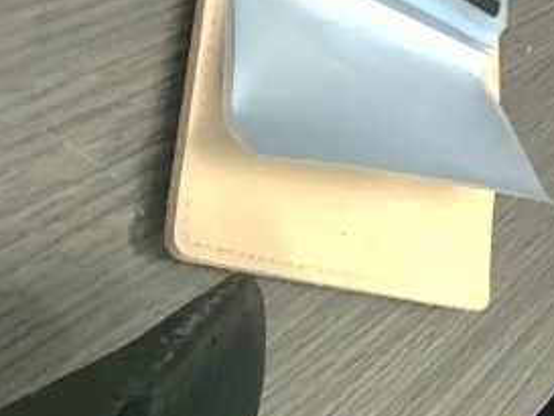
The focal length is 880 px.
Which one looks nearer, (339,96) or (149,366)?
(149,366)

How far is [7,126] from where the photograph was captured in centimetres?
16.8

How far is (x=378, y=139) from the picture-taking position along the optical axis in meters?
0.200

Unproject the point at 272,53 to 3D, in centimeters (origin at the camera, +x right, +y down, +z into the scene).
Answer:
(0.0, -3.3, 19.3)

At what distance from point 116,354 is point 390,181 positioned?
126 millimetres

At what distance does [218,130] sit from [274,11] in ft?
0.102

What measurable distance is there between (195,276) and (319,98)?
0.047m

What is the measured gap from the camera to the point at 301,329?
8.28 inches

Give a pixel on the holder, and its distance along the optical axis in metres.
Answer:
(327, 218), 0.211 metres

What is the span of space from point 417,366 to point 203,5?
0.110 metres

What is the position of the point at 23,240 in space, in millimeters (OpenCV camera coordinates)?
(-45, 6, 169)

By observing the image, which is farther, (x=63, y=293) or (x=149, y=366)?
(x=63, y=293)

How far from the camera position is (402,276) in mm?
227

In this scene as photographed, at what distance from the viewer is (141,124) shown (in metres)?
0.184

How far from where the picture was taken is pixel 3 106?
0.167 meters

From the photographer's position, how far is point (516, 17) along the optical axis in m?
0.268

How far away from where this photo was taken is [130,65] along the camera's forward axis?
0.602 feet

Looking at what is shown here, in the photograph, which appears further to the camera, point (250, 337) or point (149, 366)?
point (250, 337)
